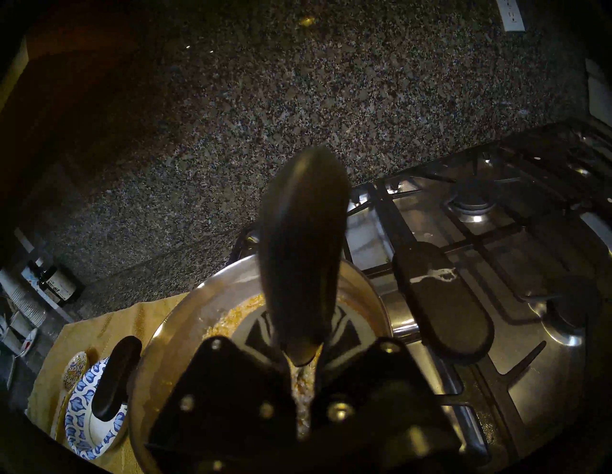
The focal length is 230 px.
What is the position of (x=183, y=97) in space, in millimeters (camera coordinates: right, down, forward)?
(-238, -277, 430)

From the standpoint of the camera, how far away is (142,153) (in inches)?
19.40

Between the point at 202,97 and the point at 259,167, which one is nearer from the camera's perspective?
the point at 202,97

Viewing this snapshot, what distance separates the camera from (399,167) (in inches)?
20.53

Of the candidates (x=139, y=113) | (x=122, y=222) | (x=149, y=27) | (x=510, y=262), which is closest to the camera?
(x=510, y=262)

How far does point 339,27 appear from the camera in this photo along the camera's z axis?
36.5cm

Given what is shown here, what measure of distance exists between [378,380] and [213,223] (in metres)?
0.607

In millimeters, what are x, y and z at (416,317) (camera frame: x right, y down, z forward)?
(64, 46, 125)

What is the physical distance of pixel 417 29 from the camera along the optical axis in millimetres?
358

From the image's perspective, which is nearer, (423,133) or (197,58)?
(197,58)

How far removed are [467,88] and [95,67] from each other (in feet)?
2.393

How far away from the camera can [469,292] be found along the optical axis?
11.7 cm

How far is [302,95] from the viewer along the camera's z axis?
0.437 meters

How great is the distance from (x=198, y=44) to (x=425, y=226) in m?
0.511

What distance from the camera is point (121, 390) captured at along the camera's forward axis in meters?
0.157

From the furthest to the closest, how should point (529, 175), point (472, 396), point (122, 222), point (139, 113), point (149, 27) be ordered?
1. point (122, 222)
2. point (139, 113)
3. point (149, 27)
4. point (529, 175)
5. point (472, 396)

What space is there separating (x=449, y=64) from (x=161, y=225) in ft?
2.543

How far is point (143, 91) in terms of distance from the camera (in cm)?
41.6

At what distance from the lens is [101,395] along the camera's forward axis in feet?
0.485

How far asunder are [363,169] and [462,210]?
9.68 inches

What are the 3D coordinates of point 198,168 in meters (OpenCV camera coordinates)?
(-0.238, -0.153, 0.520)

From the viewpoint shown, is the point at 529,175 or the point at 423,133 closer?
the point at 529,175

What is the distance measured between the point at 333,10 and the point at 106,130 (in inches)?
21.16
